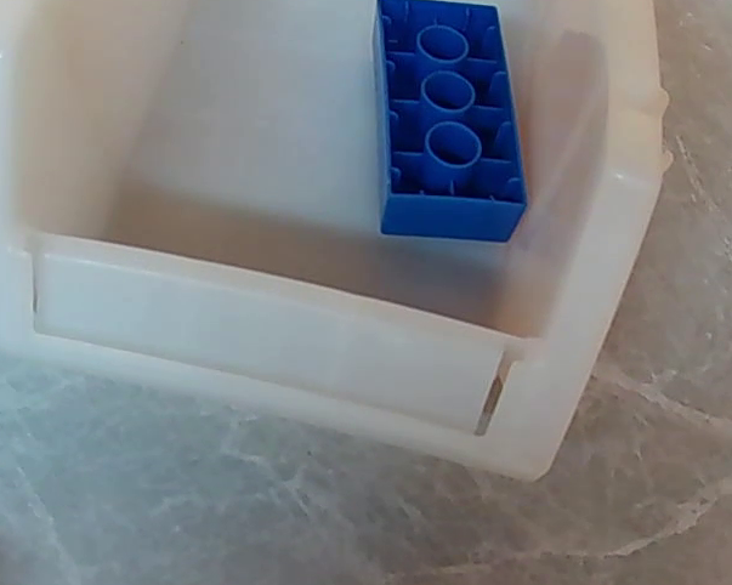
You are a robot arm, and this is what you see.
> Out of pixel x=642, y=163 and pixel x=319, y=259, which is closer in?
Pixel x=642, y=163 is nearer the lens.
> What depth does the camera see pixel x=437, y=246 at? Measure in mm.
Close to 201 mm.
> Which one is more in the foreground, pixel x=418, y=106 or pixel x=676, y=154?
It's pixel x=418, y=106.
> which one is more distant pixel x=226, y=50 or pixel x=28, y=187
Pixel x=226, y=50 is further.
